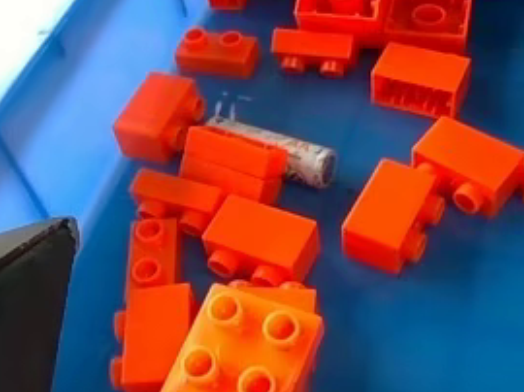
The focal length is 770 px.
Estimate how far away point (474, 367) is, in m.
0.203
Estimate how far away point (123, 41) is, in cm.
26.1
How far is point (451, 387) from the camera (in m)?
0.201
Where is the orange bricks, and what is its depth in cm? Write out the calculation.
Pixel: (398, 8)
Edge pixels: (388, 12), (471, 21)
Size in pixels = √((471 − 388)² + (21 − 12)²) = 83 px
Real size ≈ 2.9 cm
Distance = focal length × real size ÷ size in pixels = 770 × 2.9 ÷ 83 = 26.9 cm
